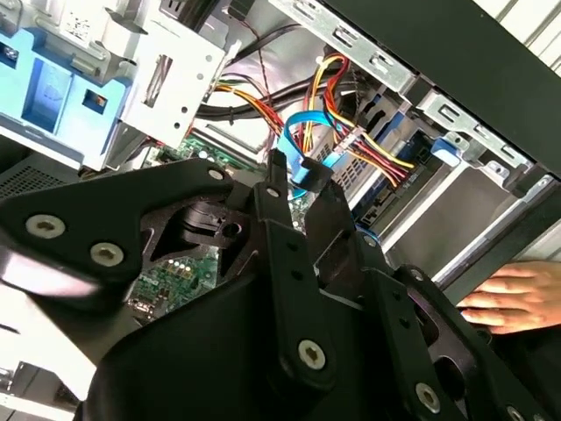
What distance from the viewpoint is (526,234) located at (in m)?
0.215

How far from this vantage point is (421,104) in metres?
0.179

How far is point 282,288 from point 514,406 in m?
0.061

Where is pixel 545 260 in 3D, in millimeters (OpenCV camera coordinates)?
(348, 67, 448)

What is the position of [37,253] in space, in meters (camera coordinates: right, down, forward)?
(-0.043, 0.008, 0.061)

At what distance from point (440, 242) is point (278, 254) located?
233 mm

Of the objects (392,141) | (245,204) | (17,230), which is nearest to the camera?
(17,230)

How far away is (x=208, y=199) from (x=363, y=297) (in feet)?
0.171

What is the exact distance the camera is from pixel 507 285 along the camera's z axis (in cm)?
43.2

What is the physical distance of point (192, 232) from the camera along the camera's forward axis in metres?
0.103

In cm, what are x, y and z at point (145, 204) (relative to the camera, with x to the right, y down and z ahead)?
(-3.2, -0.1, 8.4)

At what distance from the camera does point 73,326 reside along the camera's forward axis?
0.210 ft

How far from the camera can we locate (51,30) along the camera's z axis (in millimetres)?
163

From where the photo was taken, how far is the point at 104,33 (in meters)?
0.162

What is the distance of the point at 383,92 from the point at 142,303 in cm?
37.9

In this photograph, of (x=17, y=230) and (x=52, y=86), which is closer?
(x=17, y=230)

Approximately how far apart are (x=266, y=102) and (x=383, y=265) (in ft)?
0.674

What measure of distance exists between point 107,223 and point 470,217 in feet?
0.848

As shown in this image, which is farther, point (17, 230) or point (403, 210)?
point (403, 210)

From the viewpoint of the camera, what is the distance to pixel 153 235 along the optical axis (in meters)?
0.088

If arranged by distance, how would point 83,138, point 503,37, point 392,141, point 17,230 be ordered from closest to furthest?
1. point 17,230
2. point 503,37
3. point 83,138
4. point 392,141

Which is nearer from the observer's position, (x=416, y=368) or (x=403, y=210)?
(x=416, y=368)

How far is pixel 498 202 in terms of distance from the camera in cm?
23.5
